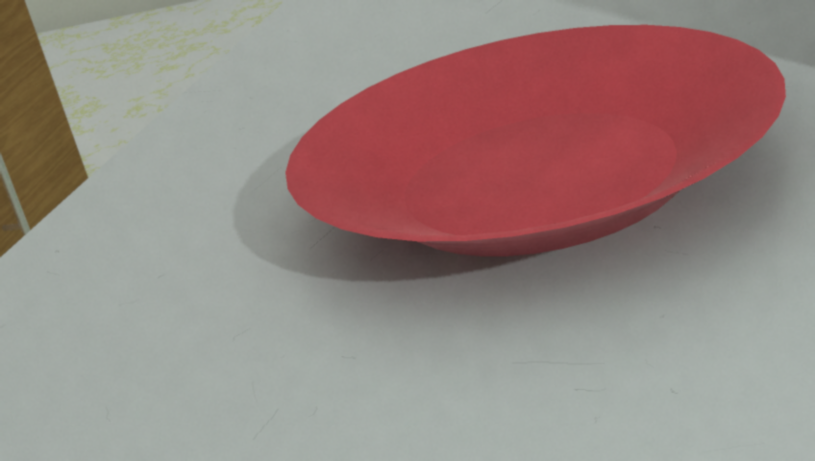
Let me check the distance from the plate at pixel (x=536, y=137) to the surface at (x=708, y=92). Answer in cm.
Answer:
5.4 cm.
Report the point-to-point distance between the surface at (x=587, y=429) and the surface at (x=436, y=245). Answer in cm.
Answer:
9.1 cm.
Which object, the plate at pixel (x=536, y=137) or the surface at (x=708, y=207), has more distance to the camera?
Answer:
The plate at pixel (x=536, y=137).
Is the surface at (x=436, y=245) nearer than 21 cm to the camera or not?
Answer:
No.
What's the camera depth reading for the surface at (x=587, y=429) in cm?
Answer:
29.1 cm.
Distance from camera: which is greater, the surface at (x=744, y=77) or the surface at (x=566, y=230)?
Answer:
The surface at (x=744, y=77).
